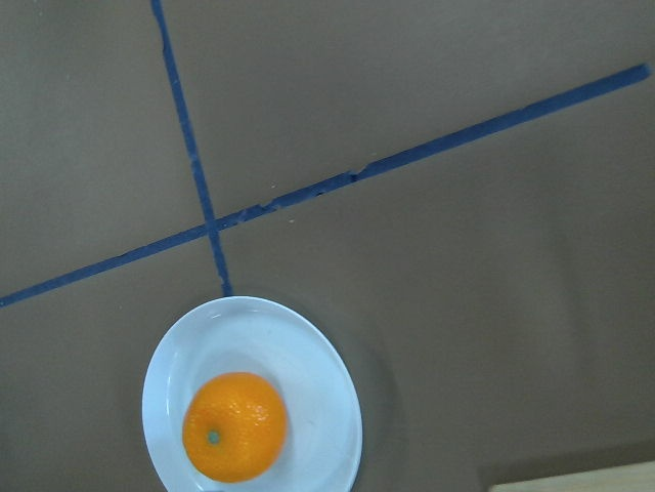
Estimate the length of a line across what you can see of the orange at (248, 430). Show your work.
Actual size ~ 7.2 cm
Opposite edges: (185, 414), (283, 439)
Apparent size = sqrt((283 - 185)**2 + (439 - 414)**2) = 101 px
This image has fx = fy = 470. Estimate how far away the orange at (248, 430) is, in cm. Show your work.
Distance from the camera = focal length * actual size / apparent size = 470 * 7.2 / 101 = 33.5 cm
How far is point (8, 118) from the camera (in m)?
0.472
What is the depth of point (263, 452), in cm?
32.3
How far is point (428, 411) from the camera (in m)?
0.331
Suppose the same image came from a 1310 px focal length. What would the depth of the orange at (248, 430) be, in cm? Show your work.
Distance from the camera = focal length * actual size / apparent size = 1310 * 7.2 / 101 = 93.4 cm
